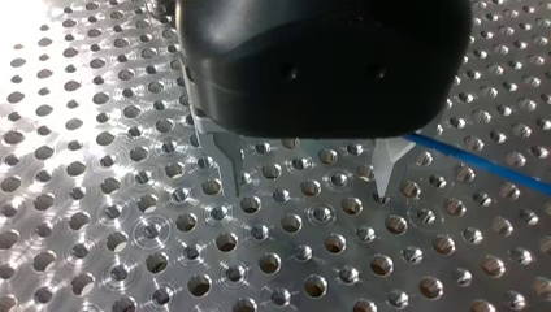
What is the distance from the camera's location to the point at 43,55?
0.749ft

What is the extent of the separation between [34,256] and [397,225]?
15.2cm

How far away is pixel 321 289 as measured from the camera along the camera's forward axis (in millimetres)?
156

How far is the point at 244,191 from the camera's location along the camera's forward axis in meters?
0.179

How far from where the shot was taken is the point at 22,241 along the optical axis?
0.538ft

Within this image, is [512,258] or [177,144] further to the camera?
[177,144]

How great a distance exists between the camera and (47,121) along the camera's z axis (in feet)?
0.657

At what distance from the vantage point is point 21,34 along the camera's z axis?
238 mm

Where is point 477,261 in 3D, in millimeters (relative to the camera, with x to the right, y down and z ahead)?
(81, 38, 162)

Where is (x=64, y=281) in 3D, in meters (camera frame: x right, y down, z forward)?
(-0.084, 0.044, 0.155)

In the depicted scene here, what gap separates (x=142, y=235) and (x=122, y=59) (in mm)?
115

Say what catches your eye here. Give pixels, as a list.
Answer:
- cable (482,164)

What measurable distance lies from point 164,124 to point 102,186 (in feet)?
0.144

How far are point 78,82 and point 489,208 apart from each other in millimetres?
216

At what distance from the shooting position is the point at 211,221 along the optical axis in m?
0.170

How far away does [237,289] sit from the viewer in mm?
154

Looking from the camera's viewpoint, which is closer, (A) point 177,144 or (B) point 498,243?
(B) point 498,243

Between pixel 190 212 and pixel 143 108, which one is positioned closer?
pixel 190 212
